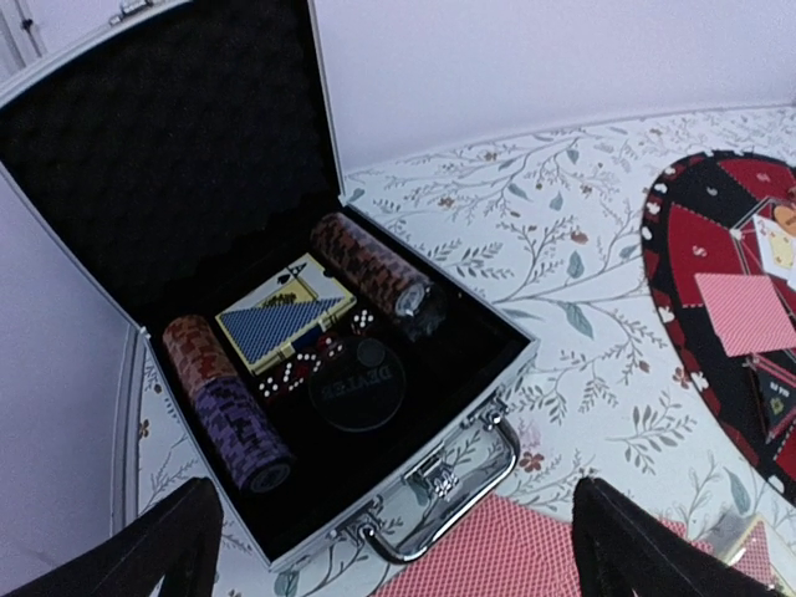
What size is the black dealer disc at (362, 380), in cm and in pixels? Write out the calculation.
True size: about 6.2 cm
Endpoints: (329, 424), (389, 346)
Size in the image = sqrt((389 - 329)^2 + (424 - 346)^2) = 98 px
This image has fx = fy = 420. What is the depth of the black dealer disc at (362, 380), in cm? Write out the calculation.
Distance from the camera = focal length * true size / size in the image = 420 * 6.2 / 98 = 26.6 cm
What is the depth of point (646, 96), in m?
0.47
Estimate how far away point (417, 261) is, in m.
0.30
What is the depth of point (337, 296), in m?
0.30
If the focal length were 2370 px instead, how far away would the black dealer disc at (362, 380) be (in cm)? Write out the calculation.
Distance from the camera = focal length * true size / size in the image = 2370 * 6.2 / 98 = 149.9 cm
